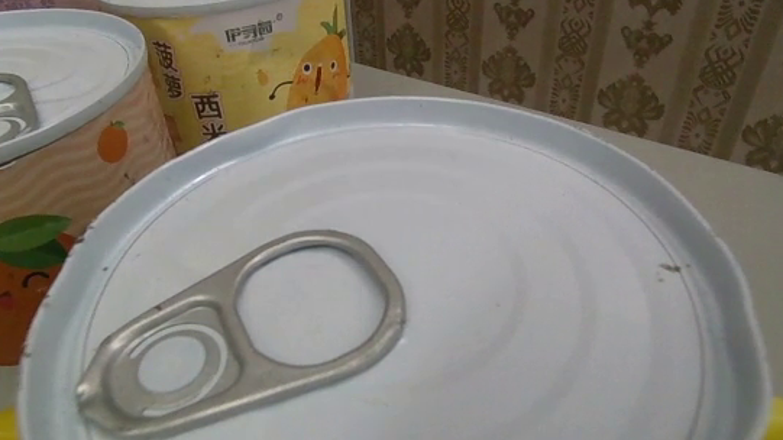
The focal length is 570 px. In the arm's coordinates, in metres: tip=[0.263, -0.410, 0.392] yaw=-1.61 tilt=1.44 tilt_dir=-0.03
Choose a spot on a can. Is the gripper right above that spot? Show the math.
Can: at (36, 123)
Going straight down, the gripper lands at: (389, 392)
Offset right in the picture: about -0.060 m
Offset up in the picture: about 0.028 m
Picture right, in the arm's axes = (cos(yaw), sin(yaw)) = (cos(-1.61), sin(-1.61)) = (-0.039, -0.999)
Picture up, in the arm's axes = (-sin(yaw), cos(yaw)) = (0.999, -0.039)
Move = offset right * picture right + offset up * picture up = -0.060 * (-0.039, -0.999) + 0.028 * (0.999, -0.039) = (0.030, 0.059) m
Target = tip + move = (0.263, -0.410) + (0.030, 0.059) = (0.293, -0.351) m
Length of the move = sqrt(0.030^2 + 0.059^2) = 0.066 m
Lined up (within 0.02 m)? 0.066 >= 0.02, so no
